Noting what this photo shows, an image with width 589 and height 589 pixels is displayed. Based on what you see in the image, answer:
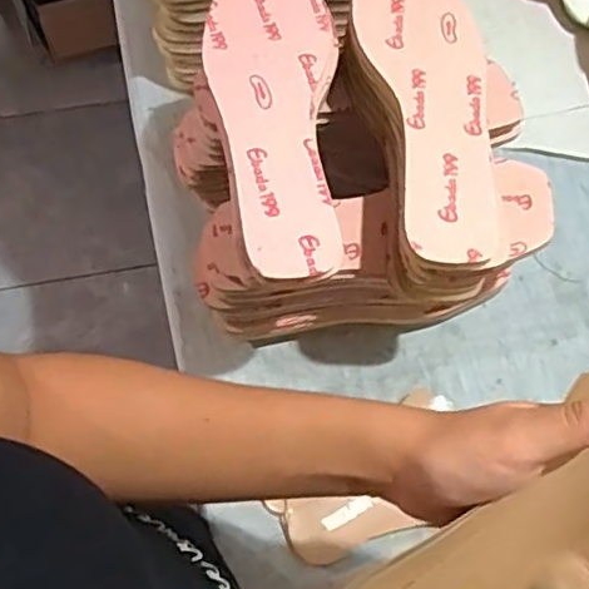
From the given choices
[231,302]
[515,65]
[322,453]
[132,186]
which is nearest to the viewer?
[322,453]

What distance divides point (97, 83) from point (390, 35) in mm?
1272

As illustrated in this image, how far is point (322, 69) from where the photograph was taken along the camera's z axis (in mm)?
493

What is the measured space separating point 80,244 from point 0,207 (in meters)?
0.201

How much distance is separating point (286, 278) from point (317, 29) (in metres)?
0.185

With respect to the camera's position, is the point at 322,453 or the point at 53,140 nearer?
the point at 322,453

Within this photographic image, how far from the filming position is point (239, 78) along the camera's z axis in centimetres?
47.9

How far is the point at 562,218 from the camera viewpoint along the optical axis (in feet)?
2.220

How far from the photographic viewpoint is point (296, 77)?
0.487m

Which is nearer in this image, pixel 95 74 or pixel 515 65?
pixel 515 65

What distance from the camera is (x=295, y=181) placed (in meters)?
0.457

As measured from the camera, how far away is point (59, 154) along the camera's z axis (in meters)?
1.598

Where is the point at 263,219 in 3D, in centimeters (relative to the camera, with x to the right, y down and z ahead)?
(-1.8, -4.5, 44.6)

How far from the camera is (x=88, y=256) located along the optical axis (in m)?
1.527

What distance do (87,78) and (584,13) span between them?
117.3 cm

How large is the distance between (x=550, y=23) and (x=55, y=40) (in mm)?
1189

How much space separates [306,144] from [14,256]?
1222mm

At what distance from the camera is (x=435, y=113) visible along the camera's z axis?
1.592 feet

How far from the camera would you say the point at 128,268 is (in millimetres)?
1469

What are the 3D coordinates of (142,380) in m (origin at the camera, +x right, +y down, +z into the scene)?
(-0.074, 0.042, 0.365)

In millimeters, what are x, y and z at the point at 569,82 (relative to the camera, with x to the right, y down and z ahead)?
(271, -209, 737)

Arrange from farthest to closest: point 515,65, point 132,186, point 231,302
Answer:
point 132,186 > point 515,65 > point 231,302

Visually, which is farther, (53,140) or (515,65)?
(53,140)
